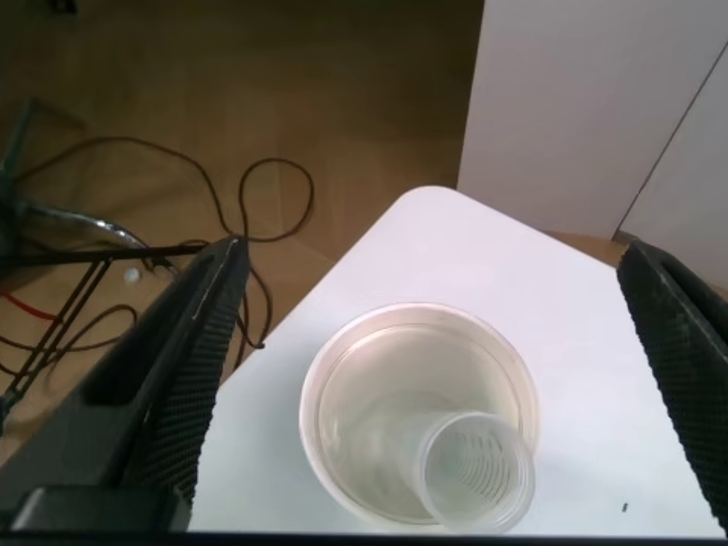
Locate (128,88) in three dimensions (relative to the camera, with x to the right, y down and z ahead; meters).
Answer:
(-0.831, -0.652, 1.761)

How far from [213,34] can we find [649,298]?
2.171 m

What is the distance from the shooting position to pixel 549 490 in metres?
0.224

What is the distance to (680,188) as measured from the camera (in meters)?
0.965

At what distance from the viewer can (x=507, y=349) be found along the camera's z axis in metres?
0.166

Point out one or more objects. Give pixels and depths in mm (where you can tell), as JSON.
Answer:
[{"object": "empty clear tube", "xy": [475, 470]}, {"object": "blue-banded paper cup", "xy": [419, 402], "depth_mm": 171}]

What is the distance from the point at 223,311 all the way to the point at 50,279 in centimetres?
140.1

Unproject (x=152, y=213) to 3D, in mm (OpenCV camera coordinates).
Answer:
(-593, -169, 1403)

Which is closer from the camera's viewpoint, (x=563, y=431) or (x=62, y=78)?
(x=563, y=431)

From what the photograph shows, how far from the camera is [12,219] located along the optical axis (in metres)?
1.225

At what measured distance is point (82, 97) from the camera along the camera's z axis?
68.52 inches

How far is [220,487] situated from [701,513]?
0.734 feet

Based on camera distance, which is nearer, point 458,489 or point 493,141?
point 458,489

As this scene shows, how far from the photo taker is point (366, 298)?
0.947ft

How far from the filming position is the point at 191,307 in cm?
9.4

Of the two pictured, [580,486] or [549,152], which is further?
[549,152]

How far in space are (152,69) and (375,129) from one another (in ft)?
2.963

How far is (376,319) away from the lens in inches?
6.99
